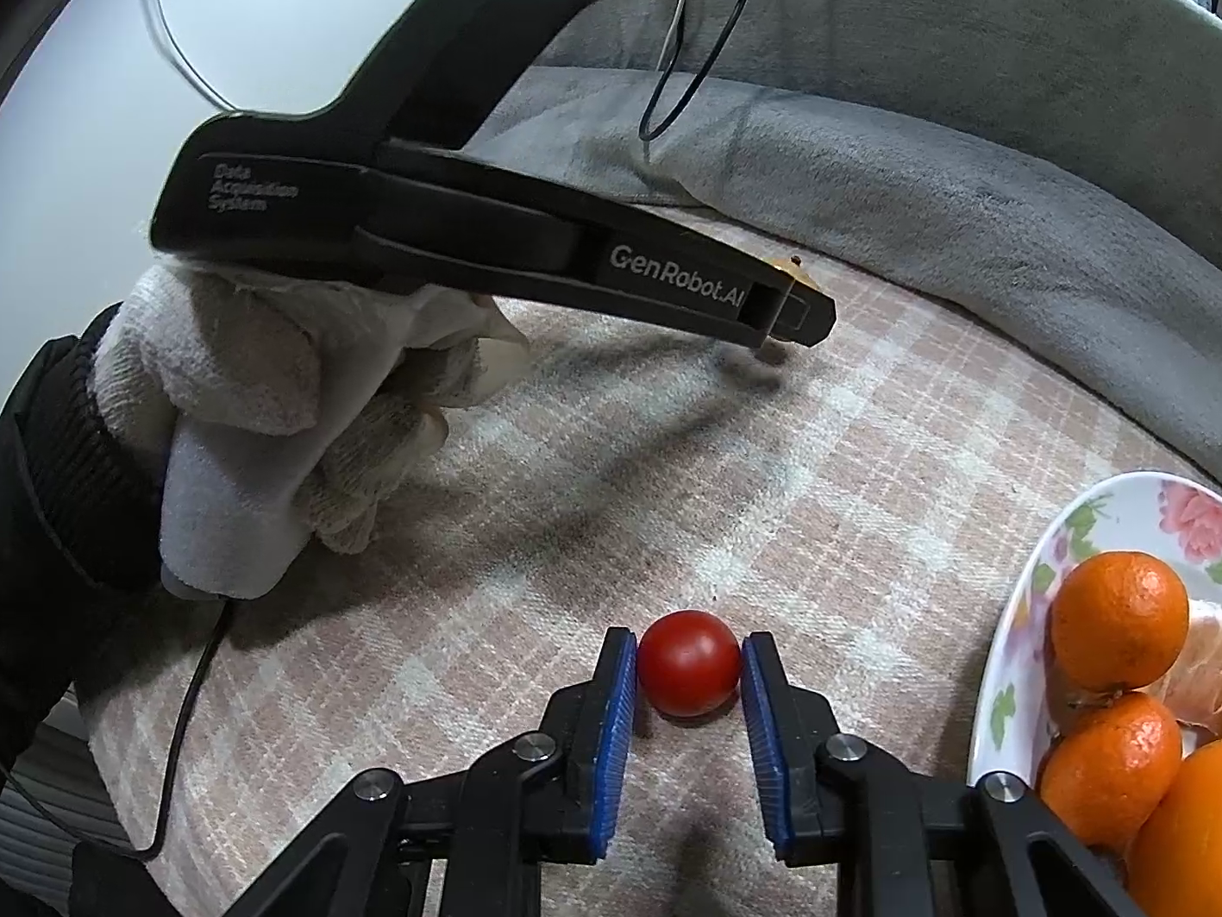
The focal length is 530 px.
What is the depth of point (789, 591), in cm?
14.7
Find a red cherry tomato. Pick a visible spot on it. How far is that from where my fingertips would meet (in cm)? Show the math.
Where the fingertips would meet: pixel (685, 658), depth ≈ 12.9 cm
Red cherry tomato: pixel (689, 650), depth ≈ 11.6 cm
Ahead = object depth - fingertip depth = 11.6 - 12.9 = -1.3 cm
Right of the fingertips ≈ 0.1 cm
Down from the fingertips ≈ -0.6 cm
Straight-line distance = sqrt(ahead^2 + right^2 + down^2) = sqrt((-1.3)^2 + 0.1^2 + (-0.6)^2) = 1.4 cm
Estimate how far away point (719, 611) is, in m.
0.14
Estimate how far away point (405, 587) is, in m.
0.15
